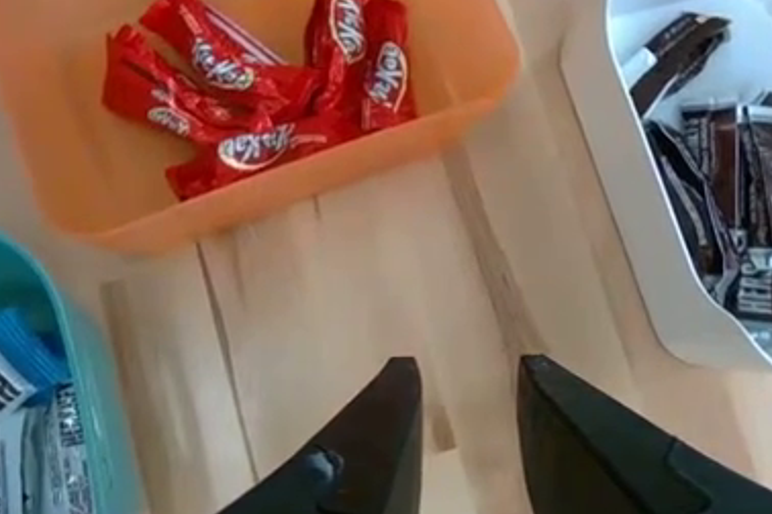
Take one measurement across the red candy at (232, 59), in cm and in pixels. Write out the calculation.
Physical size ≈ 8.0 cm
Endpoints: (154, 3), (305, 111)
Apparent size = √((305 − 154)² + (111 − 3)²) = 186 px
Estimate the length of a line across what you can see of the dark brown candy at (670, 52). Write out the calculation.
Physical size ≈ 2.6 cm
Endpoints: (658, 36), (691, 77)
Apparent size = √((691 − 658)² + (77 − 36)²) = 53 px
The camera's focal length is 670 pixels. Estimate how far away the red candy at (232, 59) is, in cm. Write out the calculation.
Depth = focal length × physical size ÷ apparent size = 670 × 8.0 ÷ 186 = 28.8 cm
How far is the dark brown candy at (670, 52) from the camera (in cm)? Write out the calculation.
Depth = focal length × physical size ÷ apparent size = 670 × 2.6 ÷ 53 = 32.9 cm
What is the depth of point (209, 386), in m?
0.283
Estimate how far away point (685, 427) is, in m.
0.305
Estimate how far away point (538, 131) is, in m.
0.322
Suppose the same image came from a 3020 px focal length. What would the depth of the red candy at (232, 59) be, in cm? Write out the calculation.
Depth = focal length × physical size ÷ apparent size = 3020 × 8.0 ÷ 186 = 129.9 cm
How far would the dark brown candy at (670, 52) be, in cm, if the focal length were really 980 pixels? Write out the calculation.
Depth = focal length × physical size ÷ apparent size = 980 × 2.6 ÷ 53 = 48.1 cm
